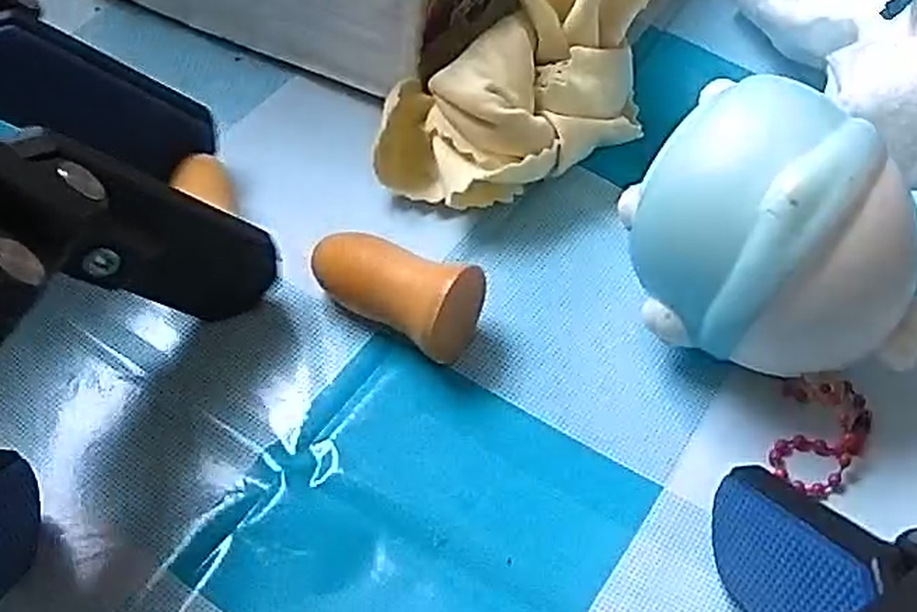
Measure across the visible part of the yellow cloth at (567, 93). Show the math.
True size ≈ 3.6 cm
Edges: (484, 32), (630, 139)
Size in the image = sqrt((630 - 484)^2 + (139 - 32)^2) = 181 px
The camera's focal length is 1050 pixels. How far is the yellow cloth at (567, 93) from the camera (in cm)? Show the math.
Distance from the camera = focal length * true size / size in the image = 1050 * 3.6 / 181 = 20.9 cm
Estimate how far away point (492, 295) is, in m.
0.186
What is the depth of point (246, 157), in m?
0.210
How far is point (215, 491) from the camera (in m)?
0.157
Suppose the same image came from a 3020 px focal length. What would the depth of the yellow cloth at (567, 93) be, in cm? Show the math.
Distance from the camera = focal length * true size / size in the image = 3020 * 3.6 / 181 = 60.1 cm
